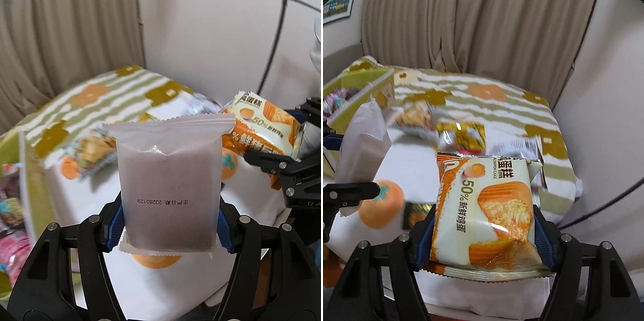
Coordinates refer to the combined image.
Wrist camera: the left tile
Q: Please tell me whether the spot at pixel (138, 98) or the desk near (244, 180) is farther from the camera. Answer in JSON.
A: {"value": "spot at pixel (138, 98)"}
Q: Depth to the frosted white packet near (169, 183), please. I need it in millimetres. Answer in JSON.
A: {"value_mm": 77}
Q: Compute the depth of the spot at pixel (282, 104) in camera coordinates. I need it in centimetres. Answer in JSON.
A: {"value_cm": 52.7}
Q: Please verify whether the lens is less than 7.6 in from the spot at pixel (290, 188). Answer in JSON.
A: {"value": true}
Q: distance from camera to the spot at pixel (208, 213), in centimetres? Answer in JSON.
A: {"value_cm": 7.9}
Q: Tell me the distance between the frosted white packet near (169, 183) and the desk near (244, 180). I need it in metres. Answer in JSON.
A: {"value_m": 0.242}
